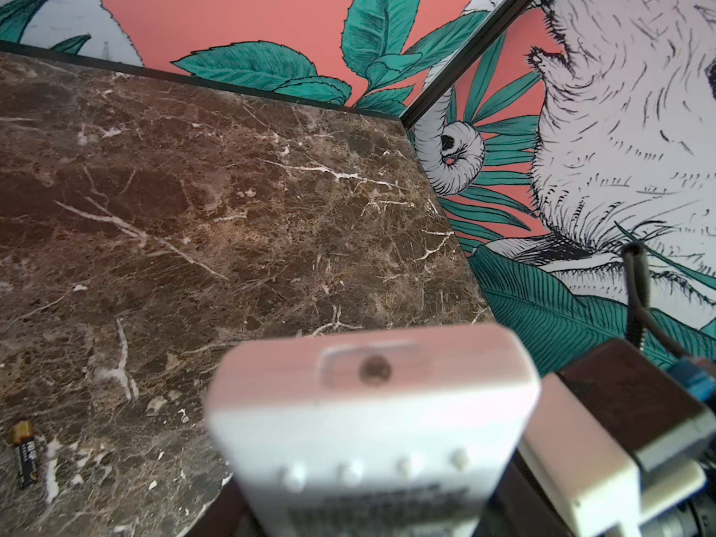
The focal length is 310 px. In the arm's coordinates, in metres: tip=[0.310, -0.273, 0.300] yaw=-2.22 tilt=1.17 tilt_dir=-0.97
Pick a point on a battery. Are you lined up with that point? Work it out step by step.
Battery: at (22, 431)
Spot straight below the gripper: (183, 463)
Gap right in the image ≈ -0.114 m
Gap up in the image ≈ 0.018 m
Image right, in the arm's axes = (cos(yaw), sin(yaw)) = (cos(-2.22), sin(-2.22)) = (-0.605, -0.797)
Image up, in the arm's axes = (-sin(yaw), cos(yaw)) = (0.797, -0.605)
Move = gap right × image right + gap up × image up = -0.114 × (-0.605, -0.797) + 0.018 × (0.797, -0.605) = (0.083, 0.080) m
New position = tip + move = (0.310, -0.273) + (0.083, 0.080) = (0.393, -0.193) m
Distance to move = √(0.083² + 0.080²) = 0.115 m
Lined up (within 0.02 m)? 0.115 ≥ 0.02, so no
